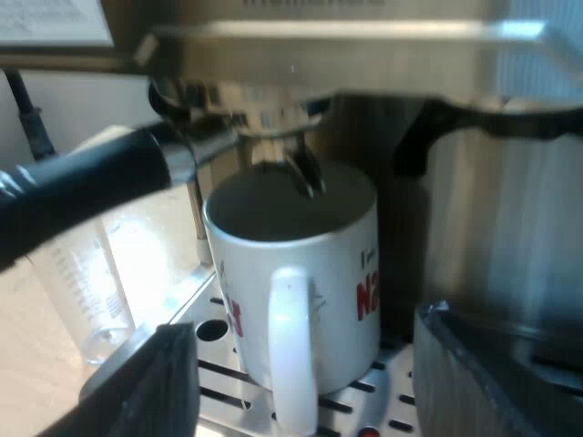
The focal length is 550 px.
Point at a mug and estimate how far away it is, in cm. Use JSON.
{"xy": [296, 257], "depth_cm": 23.1}
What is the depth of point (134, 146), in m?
0.206
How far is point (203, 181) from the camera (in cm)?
31.9
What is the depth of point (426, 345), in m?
0.112
